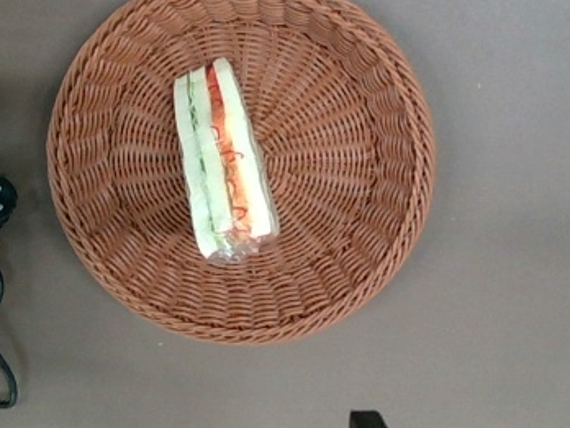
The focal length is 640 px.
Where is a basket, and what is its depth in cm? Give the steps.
Pixel: (330, 89)
Endpoints: (48, 156), (433, 156)
Size in the image = 433 - 48 = 385 px
Real size ≈ 29.0 cm
Depth = focal length · real size / size in the image = 640 · 29.0 / 385 = 48.2 cm
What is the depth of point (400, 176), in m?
0.498
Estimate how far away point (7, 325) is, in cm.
58.3
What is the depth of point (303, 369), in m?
0.586
